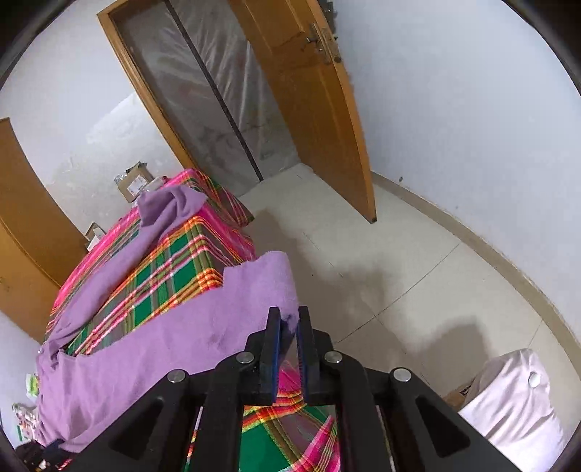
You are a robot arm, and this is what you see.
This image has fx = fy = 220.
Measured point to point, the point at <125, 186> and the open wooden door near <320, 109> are 120.5cm apart.
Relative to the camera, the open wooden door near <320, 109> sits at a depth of 92.3cm.
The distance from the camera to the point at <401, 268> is 91.5cm.
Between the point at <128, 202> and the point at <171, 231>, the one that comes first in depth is the point at <171, 231>.
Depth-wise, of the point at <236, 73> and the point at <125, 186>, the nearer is the point at <125, 186>.
